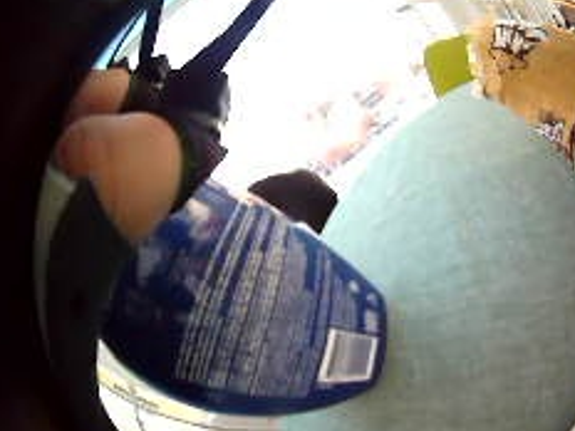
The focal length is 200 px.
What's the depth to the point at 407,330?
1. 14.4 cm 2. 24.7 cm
1
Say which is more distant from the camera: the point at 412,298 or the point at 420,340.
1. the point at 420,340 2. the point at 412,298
2
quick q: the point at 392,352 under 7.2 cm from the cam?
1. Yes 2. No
2
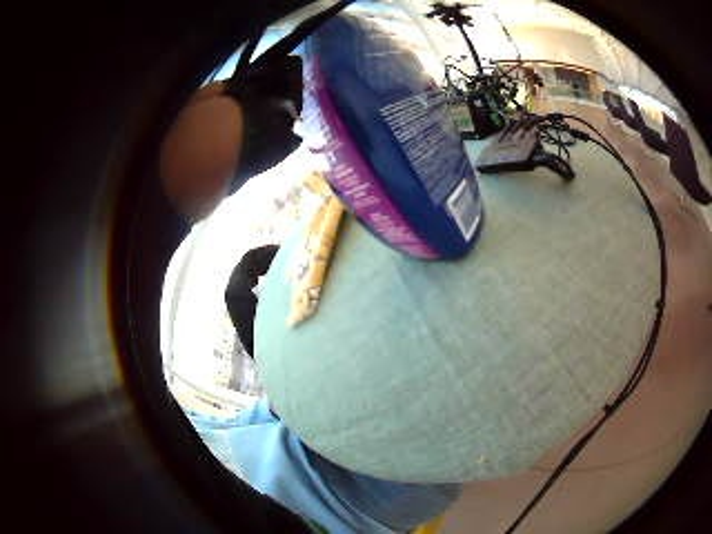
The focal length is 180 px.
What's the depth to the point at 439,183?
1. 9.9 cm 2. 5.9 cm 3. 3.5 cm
1
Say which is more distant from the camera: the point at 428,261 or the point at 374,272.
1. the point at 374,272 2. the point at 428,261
1
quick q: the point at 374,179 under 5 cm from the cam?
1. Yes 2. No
2
